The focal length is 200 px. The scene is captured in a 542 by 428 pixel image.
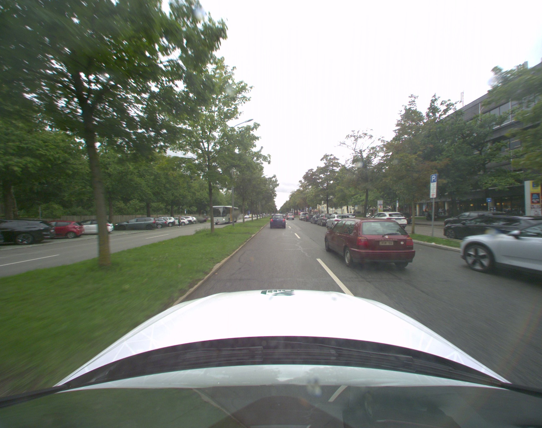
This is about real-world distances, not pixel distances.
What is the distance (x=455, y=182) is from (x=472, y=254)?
2579 cm

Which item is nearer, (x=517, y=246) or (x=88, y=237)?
(x=517, y=246)

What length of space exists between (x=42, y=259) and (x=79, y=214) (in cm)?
3391

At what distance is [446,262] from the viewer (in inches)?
248

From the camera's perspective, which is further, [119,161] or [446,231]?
[446,231]

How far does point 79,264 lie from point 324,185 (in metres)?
30.1

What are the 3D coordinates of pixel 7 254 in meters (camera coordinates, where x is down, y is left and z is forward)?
(2.06, 13.36, 10.14)

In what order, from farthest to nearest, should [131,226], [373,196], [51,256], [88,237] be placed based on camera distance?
[373,196] > [131,226] > [88,237] > [51,256]

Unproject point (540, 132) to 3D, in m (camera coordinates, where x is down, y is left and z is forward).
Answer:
(-2.29, -7.71, 5.89)

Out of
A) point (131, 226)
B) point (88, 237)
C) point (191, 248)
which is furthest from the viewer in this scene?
point (131, 226)

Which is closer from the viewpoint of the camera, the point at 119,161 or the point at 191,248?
the point at 119,161

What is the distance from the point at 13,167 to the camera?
47.8ft

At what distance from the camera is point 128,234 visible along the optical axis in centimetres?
2111

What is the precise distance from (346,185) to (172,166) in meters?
17.1

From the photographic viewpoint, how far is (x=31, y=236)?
1374 cm

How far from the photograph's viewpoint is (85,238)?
17.5 metres

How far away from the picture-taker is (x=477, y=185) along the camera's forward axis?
27453 mm

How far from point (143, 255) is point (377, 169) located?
17.3 meters

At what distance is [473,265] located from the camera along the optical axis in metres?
5.49

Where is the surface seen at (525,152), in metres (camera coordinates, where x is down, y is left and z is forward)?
(-1.94, -8.14, 6.58)

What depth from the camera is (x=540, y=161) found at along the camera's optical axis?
5974mm

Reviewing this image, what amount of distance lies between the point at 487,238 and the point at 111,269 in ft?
30.6

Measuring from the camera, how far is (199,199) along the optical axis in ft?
174
